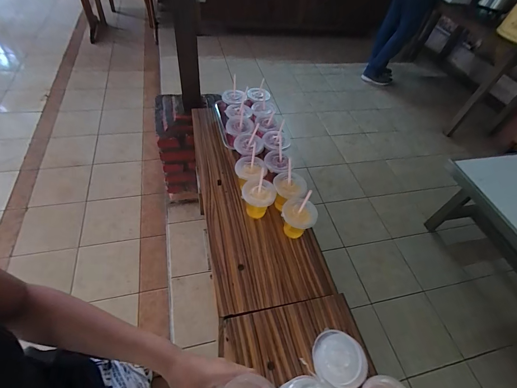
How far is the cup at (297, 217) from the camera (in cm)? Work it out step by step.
Edge pixels: (311, 190), (289, 238)
True span ~ 13.8 cm
Apparent span = sqrt((311 - 289)**2 + (238 - 190)**2) = 53 px
Focal length ~ 270 px
Distance = focal length * true span / apparent span = 270 * 13.8 / 53 = 70.3 cm
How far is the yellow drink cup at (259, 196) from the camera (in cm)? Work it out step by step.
Edge pixels: (246, 211), (273, 185)
True span ~ 10.4 cm
Apparent span = sqrt((273 - 246)**2 + (211 - 185)**2) = 37 px
Distance = focal length * true span / apparent span = 270 * 10.4 / 37 = 75.9 cm
